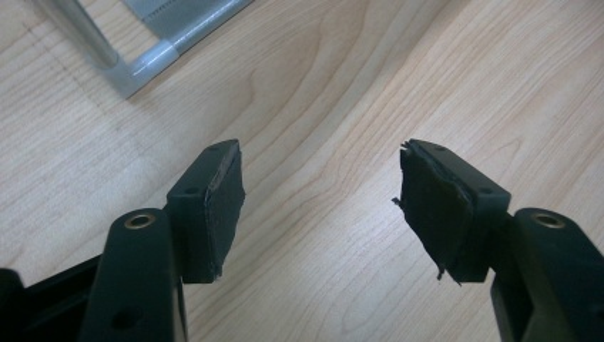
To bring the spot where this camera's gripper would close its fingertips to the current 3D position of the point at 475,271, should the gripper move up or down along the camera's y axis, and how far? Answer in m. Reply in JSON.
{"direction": "down", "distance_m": 0.028}

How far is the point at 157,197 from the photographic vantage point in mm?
150

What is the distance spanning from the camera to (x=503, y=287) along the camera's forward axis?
64 mm

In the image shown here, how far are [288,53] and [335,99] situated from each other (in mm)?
37

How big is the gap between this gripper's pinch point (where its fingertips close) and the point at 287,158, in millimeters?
57

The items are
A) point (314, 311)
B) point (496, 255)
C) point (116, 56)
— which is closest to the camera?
point (496, 255)

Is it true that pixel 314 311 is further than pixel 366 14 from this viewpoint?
No

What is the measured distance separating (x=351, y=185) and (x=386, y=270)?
47 millimetres

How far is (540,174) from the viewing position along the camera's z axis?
7.26 inches

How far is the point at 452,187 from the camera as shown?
0.245ft

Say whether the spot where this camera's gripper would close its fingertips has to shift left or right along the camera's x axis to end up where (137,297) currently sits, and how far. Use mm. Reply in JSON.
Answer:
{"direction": "left", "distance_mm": 31}

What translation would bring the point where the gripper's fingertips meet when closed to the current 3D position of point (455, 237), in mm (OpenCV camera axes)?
(32, 20, -35)

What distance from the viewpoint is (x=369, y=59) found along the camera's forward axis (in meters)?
0.182

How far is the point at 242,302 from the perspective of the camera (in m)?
0.147

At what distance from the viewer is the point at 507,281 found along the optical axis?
0.063 meters

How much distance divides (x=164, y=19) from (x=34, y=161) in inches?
3.77

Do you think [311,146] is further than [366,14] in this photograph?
No

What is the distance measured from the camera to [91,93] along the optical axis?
154 millimetres

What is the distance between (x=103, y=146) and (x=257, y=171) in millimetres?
76

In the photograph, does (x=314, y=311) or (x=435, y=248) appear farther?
(x=314, y=311)

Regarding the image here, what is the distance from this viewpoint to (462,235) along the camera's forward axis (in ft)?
0.231

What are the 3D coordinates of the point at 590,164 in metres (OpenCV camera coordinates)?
(0.180, -0.004, 0.191)

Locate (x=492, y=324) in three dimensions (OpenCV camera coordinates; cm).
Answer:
(10.1, 8.1, 16.3)

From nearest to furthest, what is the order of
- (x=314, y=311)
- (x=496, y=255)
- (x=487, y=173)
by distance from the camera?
(x=496, y=255) < (x=314, y=311) < (x=487, y=173)

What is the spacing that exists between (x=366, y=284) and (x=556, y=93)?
174 mm

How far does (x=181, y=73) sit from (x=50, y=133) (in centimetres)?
6.8

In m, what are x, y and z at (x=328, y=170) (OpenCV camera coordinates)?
(0.014, -0.001, 0.165)
